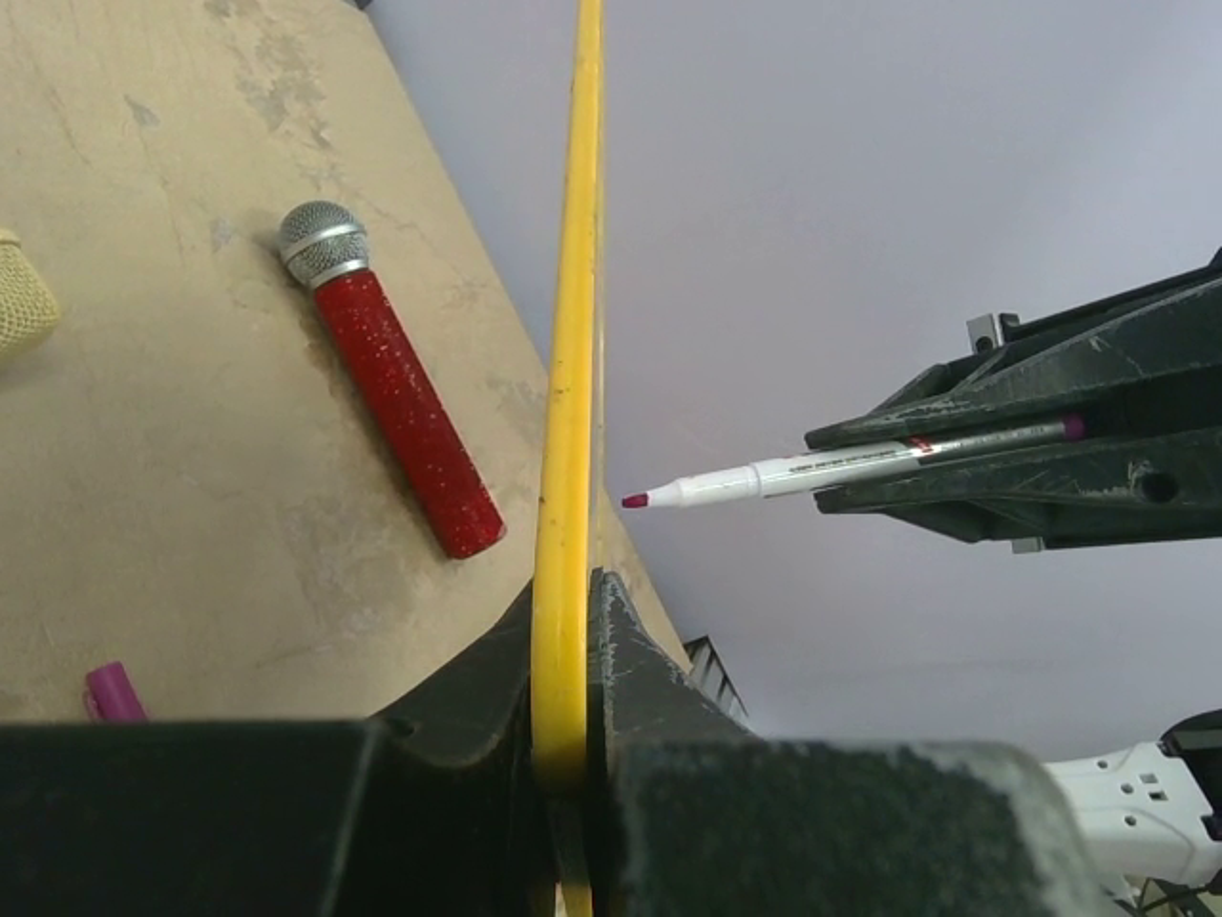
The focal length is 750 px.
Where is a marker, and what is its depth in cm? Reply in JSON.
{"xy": [804, 472], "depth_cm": 19.5}
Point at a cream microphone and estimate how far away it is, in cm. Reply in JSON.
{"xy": [27, 304], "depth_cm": 25.5}
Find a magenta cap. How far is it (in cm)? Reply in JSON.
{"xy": [111, 692], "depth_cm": 26.0}
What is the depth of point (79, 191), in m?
0.341
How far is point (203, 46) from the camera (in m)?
0.463
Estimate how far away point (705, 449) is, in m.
0.734
